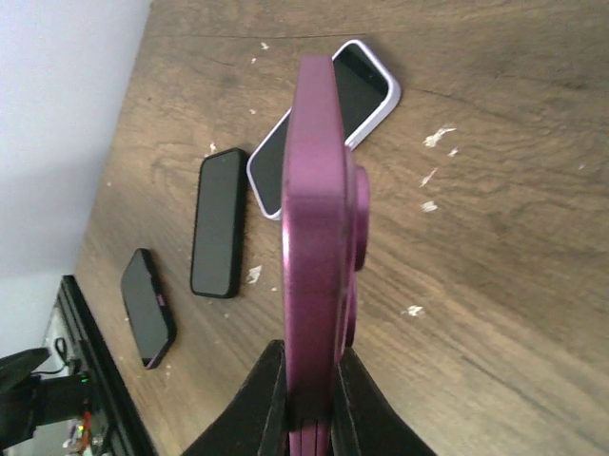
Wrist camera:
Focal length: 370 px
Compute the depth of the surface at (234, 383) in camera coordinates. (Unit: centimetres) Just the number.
34.4
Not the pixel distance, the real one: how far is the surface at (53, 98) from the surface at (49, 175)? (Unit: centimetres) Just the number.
14.2
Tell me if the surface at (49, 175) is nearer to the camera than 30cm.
no
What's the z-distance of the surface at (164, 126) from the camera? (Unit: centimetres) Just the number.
53.2
